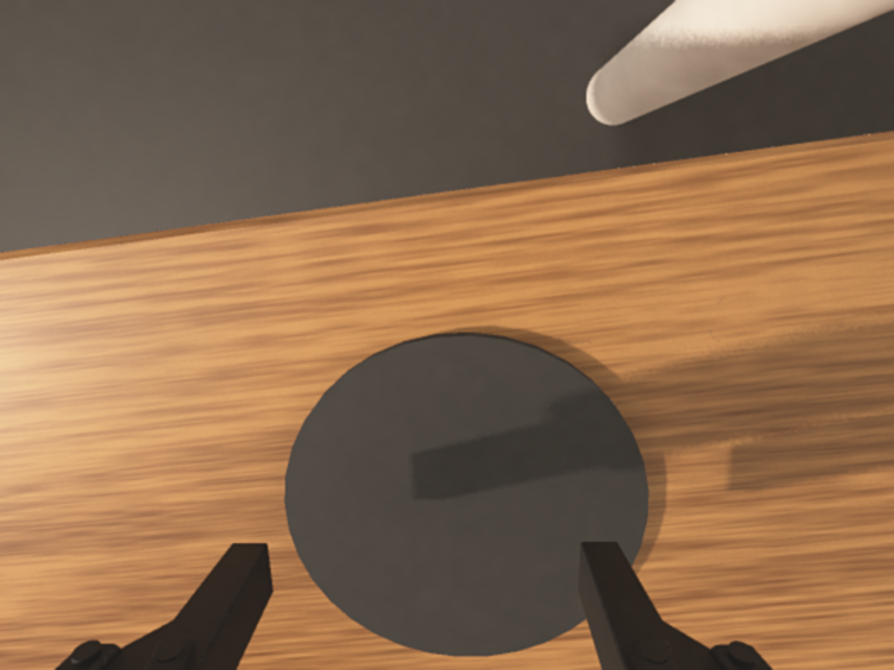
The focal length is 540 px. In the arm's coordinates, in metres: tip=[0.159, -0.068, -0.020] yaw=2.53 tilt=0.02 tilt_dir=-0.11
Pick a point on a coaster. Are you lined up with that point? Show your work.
Coaster: at (463, 492)
Spot straight below the gripper: (431, 507)
Offset right in the image: about 0.009 m
Offset up in the image: about 0.005 m
Image right, in the arm's axes = (cos(yaw), sin(yaw)) = (cos(2.53), sin(2.53)) = (-0.819, 0.574)
Image up, in the arm's axes = (-sin(yaw), cos(yaw)) = (-0.574, -0.819)
Move = offset right * image right + offset up * image up = 0.009 * (-0.819, 0.574) + 0.005 * (-0.574, -0.819) = (-0.010, 0.001) m
New position = tip + move = (0.159, -0.068) + (-0.010, 0.001) = (0.149, -0.067) m
Distance to move = sqrt((-0.010)^2 + 0.001^2) = 0.010 m
Lined up (within 0.02 m)? 0.010 < 0.02, so yes
